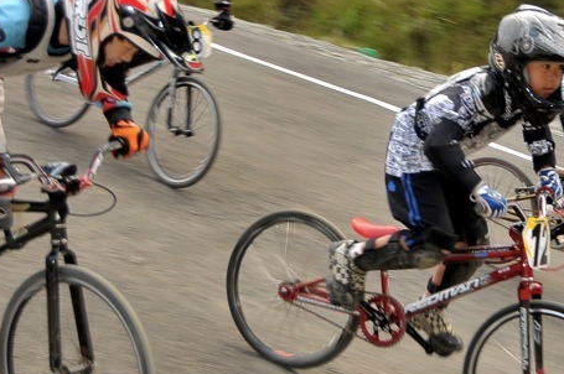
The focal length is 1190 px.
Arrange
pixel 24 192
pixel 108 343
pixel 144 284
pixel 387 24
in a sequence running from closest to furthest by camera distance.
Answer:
pixel 108 343
pixel 144 284
pixel 24 192
pixel 387 24

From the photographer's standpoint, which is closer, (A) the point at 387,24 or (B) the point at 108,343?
(B) the point at 108,343

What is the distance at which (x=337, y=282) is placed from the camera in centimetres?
647

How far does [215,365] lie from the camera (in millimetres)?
6686

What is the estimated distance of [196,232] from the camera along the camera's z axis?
354 inches

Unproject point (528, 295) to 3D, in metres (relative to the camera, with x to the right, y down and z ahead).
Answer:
(1.20, 0.53, 5.69)

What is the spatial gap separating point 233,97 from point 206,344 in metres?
6.38

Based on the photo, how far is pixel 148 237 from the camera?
870 centimetres

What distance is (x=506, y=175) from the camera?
29.7 feet

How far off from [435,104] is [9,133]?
5.62m

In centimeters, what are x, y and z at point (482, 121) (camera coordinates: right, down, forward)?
(103, -33, 604)

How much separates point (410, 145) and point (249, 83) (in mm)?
7664

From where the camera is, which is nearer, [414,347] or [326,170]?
[414,347]

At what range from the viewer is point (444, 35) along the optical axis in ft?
68.7

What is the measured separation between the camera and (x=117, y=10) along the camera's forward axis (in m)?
6.30

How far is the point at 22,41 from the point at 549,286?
14.4 ft

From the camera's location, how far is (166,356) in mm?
6718

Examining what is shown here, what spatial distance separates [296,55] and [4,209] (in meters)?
10.4

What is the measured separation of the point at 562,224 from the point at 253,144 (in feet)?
19.1

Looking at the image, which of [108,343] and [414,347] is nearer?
[108,343]

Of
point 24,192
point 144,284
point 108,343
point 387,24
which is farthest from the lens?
point 387,24

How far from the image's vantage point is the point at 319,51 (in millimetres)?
16328

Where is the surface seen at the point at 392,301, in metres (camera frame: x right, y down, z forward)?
(0.59, 0.62, 6.38)
